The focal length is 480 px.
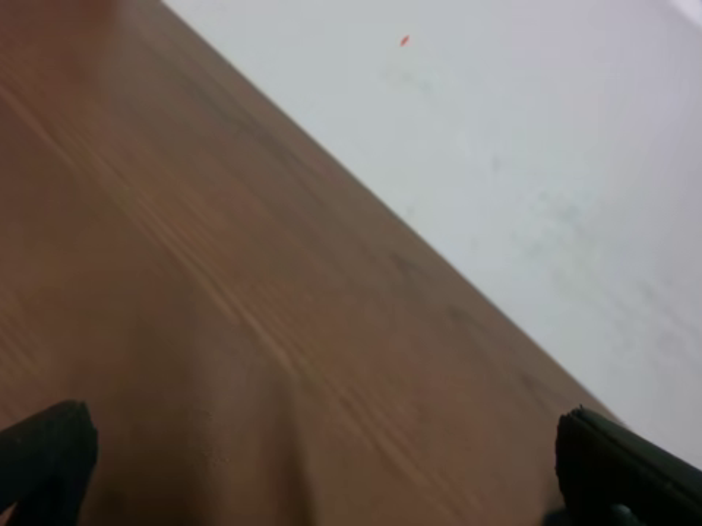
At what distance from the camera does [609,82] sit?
0.51 metres

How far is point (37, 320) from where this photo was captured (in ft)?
0.80

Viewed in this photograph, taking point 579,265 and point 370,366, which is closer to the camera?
point 370,366

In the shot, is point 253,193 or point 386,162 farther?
point 386,162

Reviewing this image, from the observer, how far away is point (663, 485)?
0.225 ft

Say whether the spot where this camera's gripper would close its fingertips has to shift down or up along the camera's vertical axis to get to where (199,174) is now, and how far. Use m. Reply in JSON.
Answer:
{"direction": "up", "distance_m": 0.114}

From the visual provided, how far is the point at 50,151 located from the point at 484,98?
1.461 ft

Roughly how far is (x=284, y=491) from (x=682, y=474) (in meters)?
0.24

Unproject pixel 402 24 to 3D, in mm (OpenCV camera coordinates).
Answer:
(59, -278, 554)

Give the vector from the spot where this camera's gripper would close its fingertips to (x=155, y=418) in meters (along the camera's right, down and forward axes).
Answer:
(-0.100, 0.050, 0.155)

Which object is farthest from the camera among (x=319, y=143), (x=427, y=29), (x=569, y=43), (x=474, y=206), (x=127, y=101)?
(x=319, y=143)

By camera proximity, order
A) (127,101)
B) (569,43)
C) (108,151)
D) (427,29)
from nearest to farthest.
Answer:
(108,151) < (127,101) < (569,43) < (427,29)

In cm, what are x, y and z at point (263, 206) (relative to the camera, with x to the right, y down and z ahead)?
(-8.5, -5.4, 45.6)

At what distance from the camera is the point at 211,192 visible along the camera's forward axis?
41.9 cm

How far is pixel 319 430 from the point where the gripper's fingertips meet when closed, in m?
0.23

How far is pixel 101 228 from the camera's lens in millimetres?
312

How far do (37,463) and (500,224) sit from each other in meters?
0.58

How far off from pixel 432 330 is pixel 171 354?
11.28 inches

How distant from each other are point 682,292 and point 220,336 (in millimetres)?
523

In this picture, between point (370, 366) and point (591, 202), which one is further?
point (591, 202)

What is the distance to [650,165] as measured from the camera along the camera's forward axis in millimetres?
522

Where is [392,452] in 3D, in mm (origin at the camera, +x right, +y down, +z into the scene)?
(29, 136, 343)

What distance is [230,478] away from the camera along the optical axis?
0.833 ft

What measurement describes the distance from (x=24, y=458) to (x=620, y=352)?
2.170 ft

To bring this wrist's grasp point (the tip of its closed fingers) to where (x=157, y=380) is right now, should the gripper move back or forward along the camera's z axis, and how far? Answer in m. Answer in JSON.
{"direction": "forward", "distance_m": 0.170}

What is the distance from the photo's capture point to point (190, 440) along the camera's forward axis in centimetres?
25.4

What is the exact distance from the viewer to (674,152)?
51.0 centimetres
